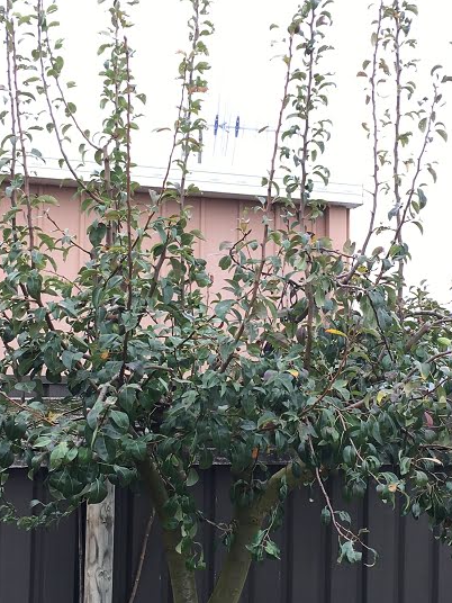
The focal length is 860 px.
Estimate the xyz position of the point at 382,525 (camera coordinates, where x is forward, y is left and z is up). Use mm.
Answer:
(4207, -773, -1106)

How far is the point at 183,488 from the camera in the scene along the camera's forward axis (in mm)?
2794

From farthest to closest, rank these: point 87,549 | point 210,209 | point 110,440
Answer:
point 210,209 → point 87,549 → point 110,440

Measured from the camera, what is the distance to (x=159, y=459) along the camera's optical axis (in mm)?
2711

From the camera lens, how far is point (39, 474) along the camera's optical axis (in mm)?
3757

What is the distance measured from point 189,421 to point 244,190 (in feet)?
9.92

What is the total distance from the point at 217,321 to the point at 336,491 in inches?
39.8

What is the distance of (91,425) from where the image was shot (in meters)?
2.18

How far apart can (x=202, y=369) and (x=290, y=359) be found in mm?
375

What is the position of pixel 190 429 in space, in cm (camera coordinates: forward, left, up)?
(249, 10, -37)

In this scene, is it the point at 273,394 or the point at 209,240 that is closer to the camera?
the point at 273,394

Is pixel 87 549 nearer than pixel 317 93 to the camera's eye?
No

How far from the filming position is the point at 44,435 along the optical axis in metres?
2.29

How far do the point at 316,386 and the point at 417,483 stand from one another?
0.48 m

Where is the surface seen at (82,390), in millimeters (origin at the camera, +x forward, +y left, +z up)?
(2738, 457, -285)

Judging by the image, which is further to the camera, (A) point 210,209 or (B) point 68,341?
(A) point 210,209

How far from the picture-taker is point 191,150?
279 cm

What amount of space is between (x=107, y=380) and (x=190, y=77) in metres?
1.00

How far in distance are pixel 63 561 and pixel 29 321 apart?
1448mm

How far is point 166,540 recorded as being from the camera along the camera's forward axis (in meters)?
3.03

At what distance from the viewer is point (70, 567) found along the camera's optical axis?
12.3ft

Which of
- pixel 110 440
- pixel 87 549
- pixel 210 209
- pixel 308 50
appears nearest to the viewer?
pixel 110 440

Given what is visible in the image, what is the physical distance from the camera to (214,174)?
523 centimetres
